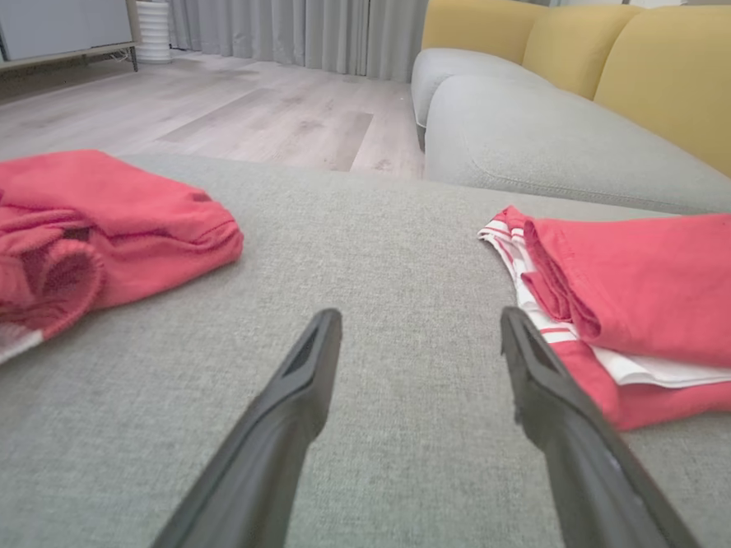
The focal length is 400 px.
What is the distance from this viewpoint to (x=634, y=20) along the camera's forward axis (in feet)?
4.082

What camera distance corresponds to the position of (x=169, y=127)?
5.712 ft

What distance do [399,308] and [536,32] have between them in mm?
2617

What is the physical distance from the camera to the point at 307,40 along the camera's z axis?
3.336 meters

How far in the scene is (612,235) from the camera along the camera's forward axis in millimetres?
233

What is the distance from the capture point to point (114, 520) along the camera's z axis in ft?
0.461

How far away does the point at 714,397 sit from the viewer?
165mm

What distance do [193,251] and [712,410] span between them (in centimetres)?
28.2

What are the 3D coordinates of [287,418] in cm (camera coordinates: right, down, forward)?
(-1.4, 2.7, 7.5)

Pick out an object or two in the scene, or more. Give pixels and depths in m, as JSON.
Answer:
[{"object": "red slab", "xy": [706, 303], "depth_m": 0.188}]

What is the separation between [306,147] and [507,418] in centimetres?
162.8

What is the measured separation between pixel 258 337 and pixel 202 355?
0.084ft

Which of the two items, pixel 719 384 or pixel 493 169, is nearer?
pixel 719 384

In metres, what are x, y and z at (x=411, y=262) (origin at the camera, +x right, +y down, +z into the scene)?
(0.031, -0.007, 0.265)

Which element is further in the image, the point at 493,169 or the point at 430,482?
the point at 493,169

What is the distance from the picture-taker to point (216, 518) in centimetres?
5.7

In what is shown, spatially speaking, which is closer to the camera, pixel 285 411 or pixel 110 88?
pixel 285 411

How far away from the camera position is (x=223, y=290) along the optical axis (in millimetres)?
234
